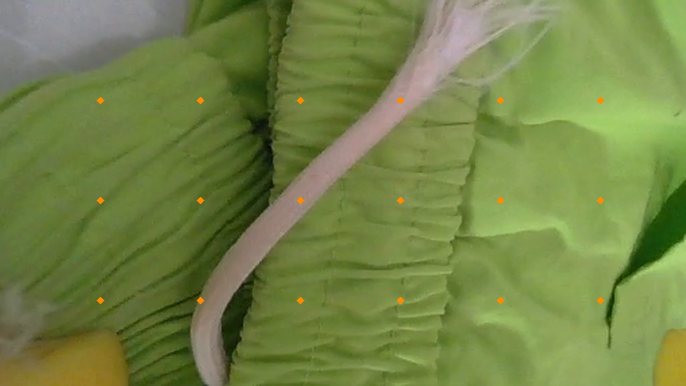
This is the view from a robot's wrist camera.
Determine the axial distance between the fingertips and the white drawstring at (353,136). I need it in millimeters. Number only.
17
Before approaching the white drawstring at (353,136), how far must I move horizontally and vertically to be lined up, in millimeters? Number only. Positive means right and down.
(-6, -35)
